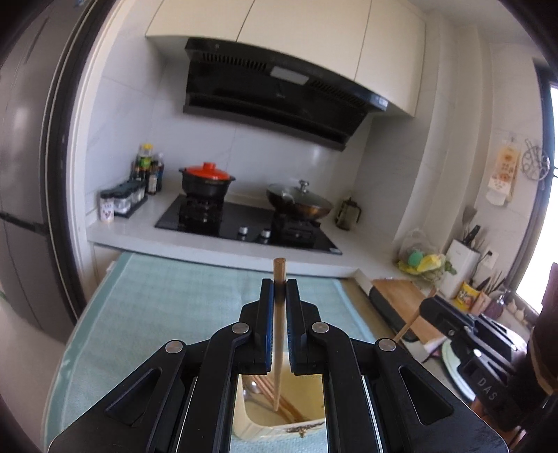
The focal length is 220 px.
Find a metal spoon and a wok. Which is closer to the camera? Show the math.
Metal spoon: pixel (252, 385), depth ≈ 27.0 cm
Wok: pixel (299, 204), depth ≈ 85.1 cm
Comparison: 27.0 < 85.1
Answer: metal spoon
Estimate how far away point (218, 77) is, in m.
0.75
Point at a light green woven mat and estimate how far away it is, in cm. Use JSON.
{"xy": [167, 289], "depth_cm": 51.6}
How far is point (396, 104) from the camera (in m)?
0.77
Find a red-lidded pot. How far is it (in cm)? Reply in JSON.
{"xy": [207, 181], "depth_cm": 79.5}
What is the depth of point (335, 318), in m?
0.60
